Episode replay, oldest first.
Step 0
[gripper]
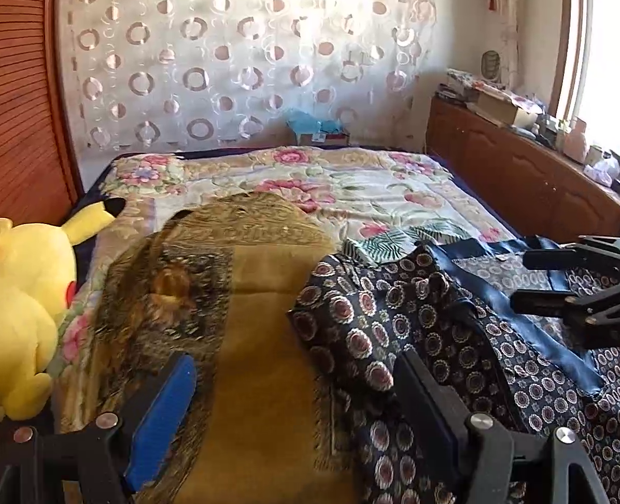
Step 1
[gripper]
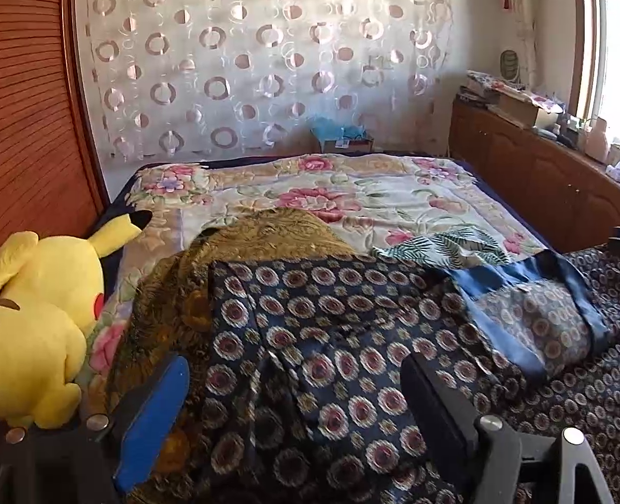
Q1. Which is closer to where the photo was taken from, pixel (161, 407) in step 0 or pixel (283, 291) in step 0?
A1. pixel (161, 407) in step 0

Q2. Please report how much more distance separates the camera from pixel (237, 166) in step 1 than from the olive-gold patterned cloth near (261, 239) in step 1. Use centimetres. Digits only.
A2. 97.1

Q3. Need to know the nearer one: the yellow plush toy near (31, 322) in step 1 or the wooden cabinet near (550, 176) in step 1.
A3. yellow plush toy

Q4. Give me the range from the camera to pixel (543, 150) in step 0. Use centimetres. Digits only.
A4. 121.3

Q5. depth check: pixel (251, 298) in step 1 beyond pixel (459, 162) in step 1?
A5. No.

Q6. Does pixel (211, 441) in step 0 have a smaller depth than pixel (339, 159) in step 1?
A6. Yes.

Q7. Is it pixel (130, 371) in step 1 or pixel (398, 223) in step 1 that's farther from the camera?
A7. pixel (398, 223) in step 1

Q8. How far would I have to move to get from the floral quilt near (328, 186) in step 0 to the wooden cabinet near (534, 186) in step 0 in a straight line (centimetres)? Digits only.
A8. 109.3

